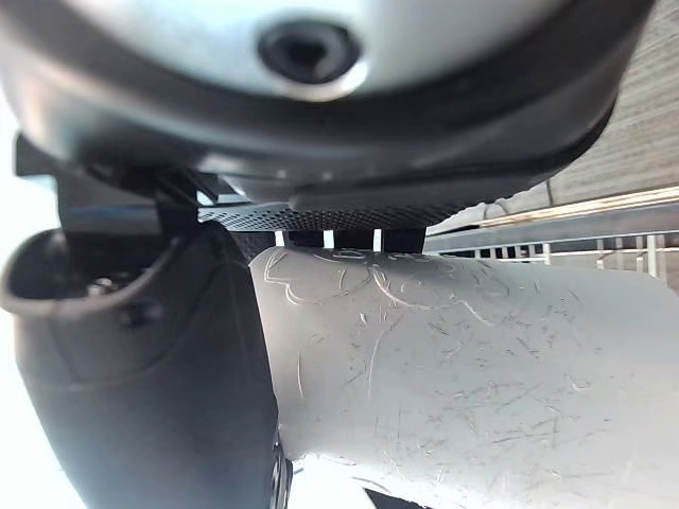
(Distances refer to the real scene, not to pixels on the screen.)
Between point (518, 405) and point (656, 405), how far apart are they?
2.8cm

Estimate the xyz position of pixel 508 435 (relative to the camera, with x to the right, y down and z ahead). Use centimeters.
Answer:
(4.3, 4.3, 8.2)

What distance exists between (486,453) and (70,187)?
4.21 inches

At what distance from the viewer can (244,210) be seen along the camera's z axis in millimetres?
85

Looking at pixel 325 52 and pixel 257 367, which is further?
pixel 257 367

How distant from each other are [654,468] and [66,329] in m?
0.11

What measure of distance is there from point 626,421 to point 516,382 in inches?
0.91

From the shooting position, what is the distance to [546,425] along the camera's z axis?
7.7 centimetres

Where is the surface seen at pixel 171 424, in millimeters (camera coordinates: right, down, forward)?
(-27, 26, 52)

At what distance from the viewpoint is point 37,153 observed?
0.04 m

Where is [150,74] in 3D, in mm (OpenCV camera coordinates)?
(-23, -23, 38)

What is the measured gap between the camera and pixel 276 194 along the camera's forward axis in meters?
0.06

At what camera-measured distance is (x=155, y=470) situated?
2.11 inches

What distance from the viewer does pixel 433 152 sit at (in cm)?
4.9

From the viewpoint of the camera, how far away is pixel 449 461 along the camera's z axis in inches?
3.43

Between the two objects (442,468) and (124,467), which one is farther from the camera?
(442,468)

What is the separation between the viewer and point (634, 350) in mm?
82

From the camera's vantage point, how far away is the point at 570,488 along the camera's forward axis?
0.07m

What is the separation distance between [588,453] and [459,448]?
0.096 feet

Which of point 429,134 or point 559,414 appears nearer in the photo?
point 429,134

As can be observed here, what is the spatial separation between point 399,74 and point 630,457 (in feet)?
0.30
